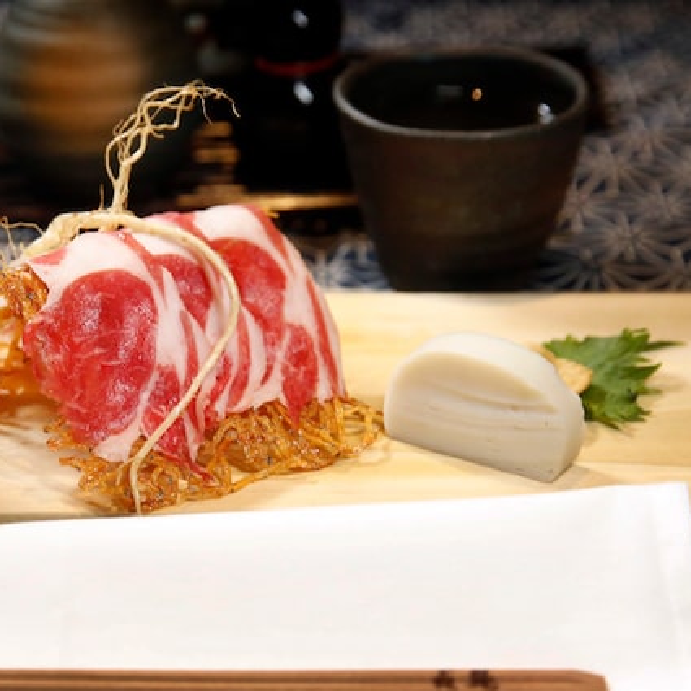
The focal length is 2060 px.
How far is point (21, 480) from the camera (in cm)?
60.6
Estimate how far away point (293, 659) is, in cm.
52.2
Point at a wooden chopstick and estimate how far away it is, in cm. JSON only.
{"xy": [161, 683], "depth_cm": 50.6}
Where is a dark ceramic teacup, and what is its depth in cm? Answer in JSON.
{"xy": [460, 161], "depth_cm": 67.6}
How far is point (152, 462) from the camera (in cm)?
59.8
